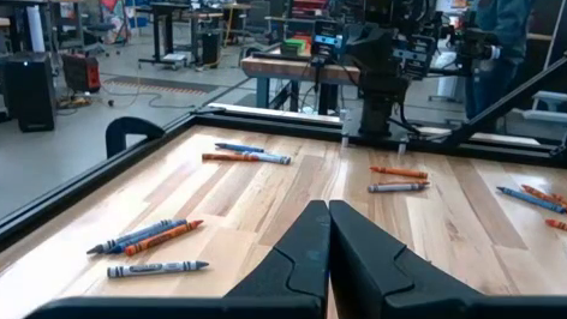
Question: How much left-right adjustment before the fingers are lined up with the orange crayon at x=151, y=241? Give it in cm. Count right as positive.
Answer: -16.2

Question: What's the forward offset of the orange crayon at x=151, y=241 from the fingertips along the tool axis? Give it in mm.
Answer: 255

